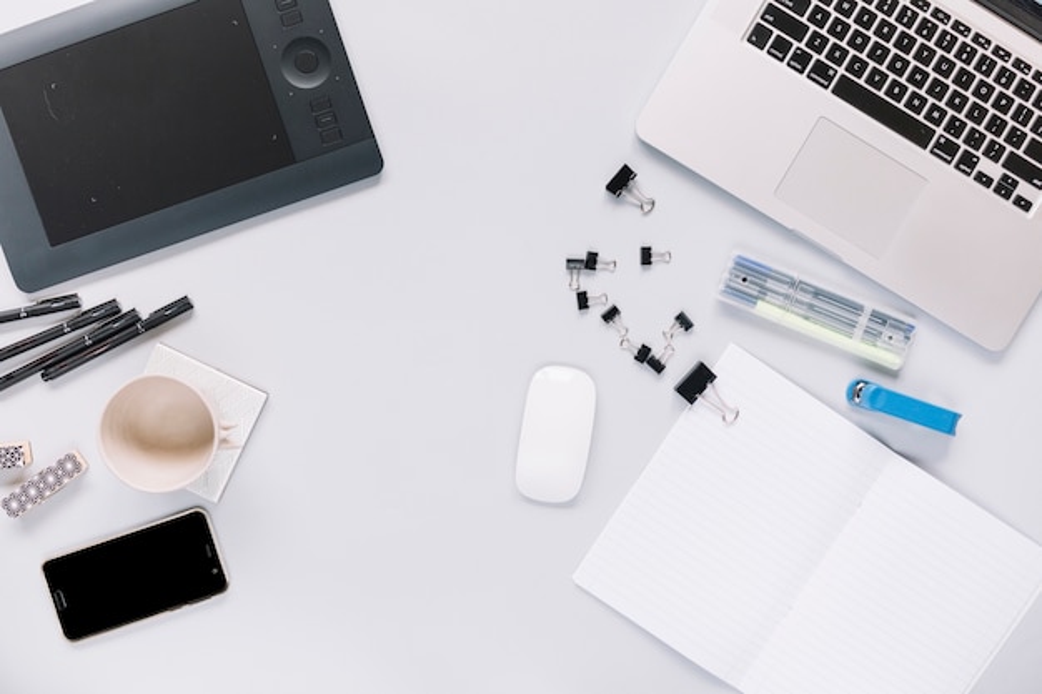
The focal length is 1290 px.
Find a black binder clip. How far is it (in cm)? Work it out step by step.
Location: (701, 390)
Edges: (688, 375), (734, 420)
Apparent span = sqrt((734 - 688)**2 + (420 - 375)**2) = 64 px
Real span ~ 5.3 cm
Distance = focal length * real span / apparent span = 1290 * 5.3 / 64 = 106.8 cm
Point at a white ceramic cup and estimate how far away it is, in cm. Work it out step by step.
Location: (160, 433)
Edges: (99, 431), (237, 446)
Apparent span = sqrt((237 - 99)**2 + (446 - 431)**2) = 139 px
Real span ~ 11.2 cm
Distance = focal length * real span / apparent span = 1290 * 11.2 / 139 = 103.9 cm
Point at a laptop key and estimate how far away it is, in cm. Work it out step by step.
Location: (884, 112)
Edges: (836, 82), (931, 140)
Apparent span = sqrt((931 - 836)**2 + (140 - 82)**2) = 111 px
Real span ~ 9.0 cm
Distance = focal length * real span / apparent span = 1290 * 9.0 / 111 = 104.6 cm
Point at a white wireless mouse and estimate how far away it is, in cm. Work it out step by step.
Location: (555, 435)
Edges: (545, 501), (566, 366)
Apparent span = sqrt((566 - 545)**2 + (501 - 366)**2) = 137 px
Real span ~ 11.3 cm
Distance = focal length * real span / apparent span = 1290 * 11.3 / 137 = 106.4 cm
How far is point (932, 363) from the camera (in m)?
1.08
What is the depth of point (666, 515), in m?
1.08
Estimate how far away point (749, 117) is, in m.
1.04
